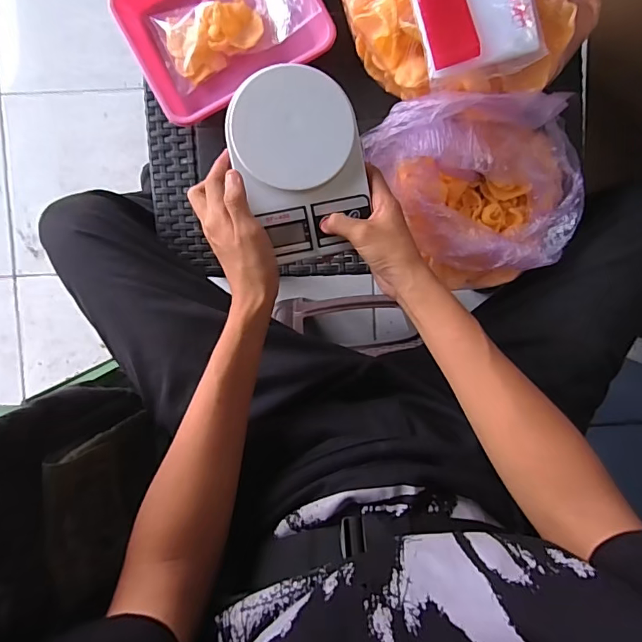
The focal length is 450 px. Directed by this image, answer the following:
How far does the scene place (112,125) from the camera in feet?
3.181

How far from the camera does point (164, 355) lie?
477 mm

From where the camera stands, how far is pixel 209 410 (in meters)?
0.393

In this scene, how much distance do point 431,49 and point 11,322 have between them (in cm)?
105.2

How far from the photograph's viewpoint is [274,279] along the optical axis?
413mm

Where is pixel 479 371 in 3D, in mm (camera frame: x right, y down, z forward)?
(136, 40, 392)

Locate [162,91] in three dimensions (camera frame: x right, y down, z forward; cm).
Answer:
(-18.6, -27.2, 51.1)

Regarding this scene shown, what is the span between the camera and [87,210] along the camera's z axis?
0.505m

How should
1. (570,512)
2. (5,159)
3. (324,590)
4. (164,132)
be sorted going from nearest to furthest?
(324,590) → (570,512) → (164,132) → (5,159)

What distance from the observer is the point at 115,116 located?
3.169 ft

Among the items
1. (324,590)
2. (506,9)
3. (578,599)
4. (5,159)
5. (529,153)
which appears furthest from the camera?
(5,159)

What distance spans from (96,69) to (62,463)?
94.9 cm

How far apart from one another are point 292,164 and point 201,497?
297 millimetres

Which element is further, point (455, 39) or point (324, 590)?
point (455, 39)

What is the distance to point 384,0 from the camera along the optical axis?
41.1 cm

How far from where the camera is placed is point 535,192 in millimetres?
492

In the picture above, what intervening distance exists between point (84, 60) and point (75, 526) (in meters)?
1.001

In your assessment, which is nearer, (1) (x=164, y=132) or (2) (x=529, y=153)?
(2) (x=529, y=153)

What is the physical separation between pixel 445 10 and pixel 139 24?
356 millimetres

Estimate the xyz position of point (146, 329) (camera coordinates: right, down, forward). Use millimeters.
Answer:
(-180, 5, 481)

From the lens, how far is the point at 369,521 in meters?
0.371

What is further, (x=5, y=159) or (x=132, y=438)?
(x=5, y=159)

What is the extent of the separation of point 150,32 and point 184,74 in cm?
6.3
